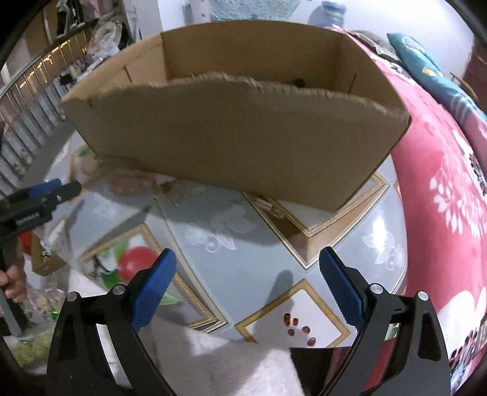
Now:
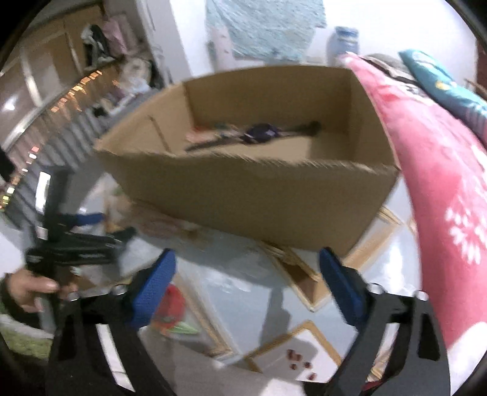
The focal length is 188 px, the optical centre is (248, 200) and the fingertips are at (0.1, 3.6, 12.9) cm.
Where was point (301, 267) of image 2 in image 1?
[291, 221]
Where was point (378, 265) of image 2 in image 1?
[368, 222]
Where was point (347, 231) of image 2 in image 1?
[347, 184]
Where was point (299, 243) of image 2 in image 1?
[289, 195]
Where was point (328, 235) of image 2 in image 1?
[323, 187]
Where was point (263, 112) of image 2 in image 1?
[247, 67]
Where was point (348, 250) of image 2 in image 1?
[341, 205]
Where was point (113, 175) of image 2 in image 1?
[81, 130]
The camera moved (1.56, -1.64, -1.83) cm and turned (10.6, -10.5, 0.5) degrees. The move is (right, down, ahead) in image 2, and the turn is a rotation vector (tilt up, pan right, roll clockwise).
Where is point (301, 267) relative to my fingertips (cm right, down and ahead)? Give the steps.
Match in image 1: (291, 221)
Lens distortion: too large to triangulate
Depth ~ 16.0 cm
Right of the camera ~ 4.9 cm
Down from the camera ~ 6.1 cm
From the fingertips = (right, down, depth) - fingertips = (4.9, 6.1, 16.0) - (0.1, 3.6, 12.9) = (4.8, 2.5, 3.1) cm
Between the fingers? no
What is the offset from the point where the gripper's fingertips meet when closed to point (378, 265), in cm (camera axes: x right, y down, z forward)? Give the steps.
Match in image 1: (368, 222)
Lens distortion: too large to triangulate
Depth ~ 14.4 cm
Right of the camera ~ 12.7 cm
Down from the camera ~ 6.3 cm
From the fingertips = (right, down, depth) - fingertips = (12.7, 6.3, 14.4) - (0.1, 3.6, 12.9) = (12.6, 2.7, 1.5) cm
Between the fingers? no
